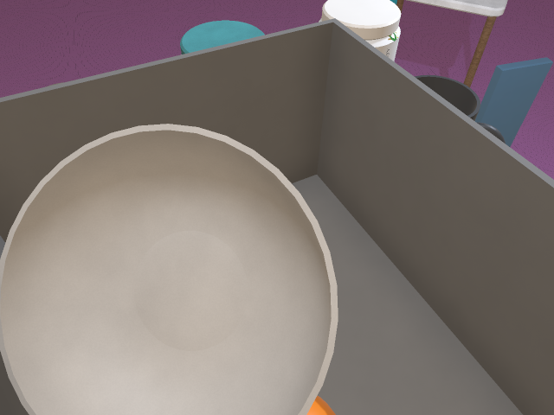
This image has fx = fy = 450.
range to the surface at x=447, y=22 = 2.42 m
farther from viewpoint the bowl at x=166, y=283 vs the surface at x=498, y=37 = the surface at x=498, y=37
front-most of the surface at x=80, y=143, the surface at x=11, y=85 = the surface at x=80, y=143
depth at the surface at x=127, y=234 = 0.26 m
farther item, the surface at x=283, y=163 vs the surface at x=357, y=309 = the surface at x=283, y=163
